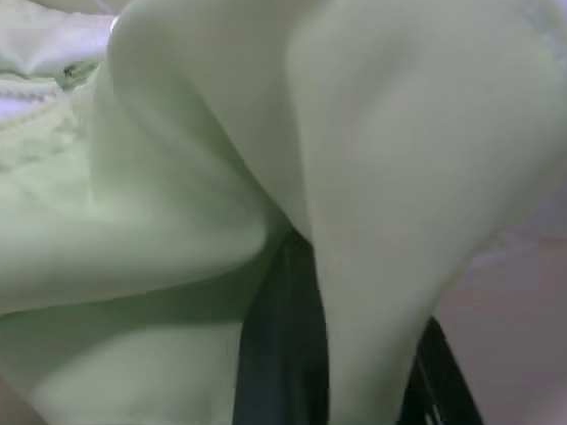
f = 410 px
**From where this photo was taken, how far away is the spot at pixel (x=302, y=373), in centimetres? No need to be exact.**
about 6 centimetres

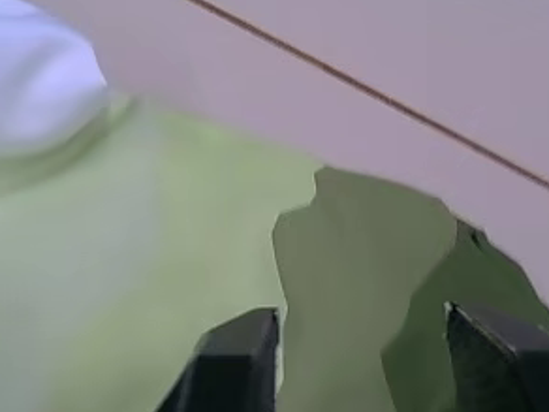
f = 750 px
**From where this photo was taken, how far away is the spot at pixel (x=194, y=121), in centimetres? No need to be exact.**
about 18 centimetres

